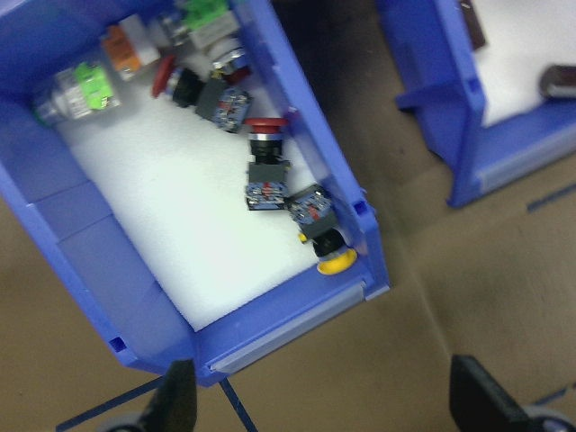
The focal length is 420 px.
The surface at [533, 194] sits 43.7 cm from the camera.
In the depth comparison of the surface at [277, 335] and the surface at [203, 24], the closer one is the surface at [203, 24].
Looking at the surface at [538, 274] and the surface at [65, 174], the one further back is the surface at [538, 274].
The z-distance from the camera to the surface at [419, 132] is 41.3 cm.
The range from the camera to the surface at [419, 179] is 42.3 cm.
